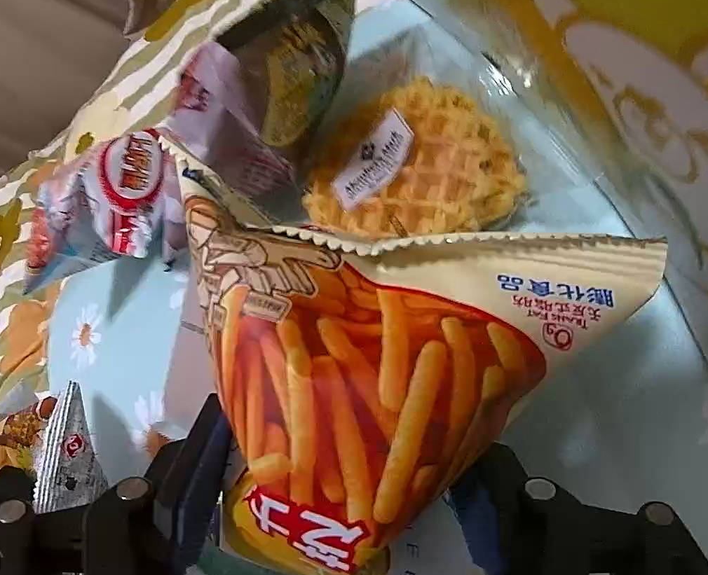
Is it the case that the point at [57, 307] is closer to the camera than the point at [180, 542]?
no
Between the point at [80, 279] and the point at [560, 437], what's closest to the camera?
the point at [560, 437]
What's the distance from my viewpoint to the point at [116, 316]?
272 millimeters
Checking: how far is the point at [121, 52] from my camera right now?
1037 millimeters
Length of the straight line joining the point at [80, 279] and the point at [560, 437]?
364 millimeters
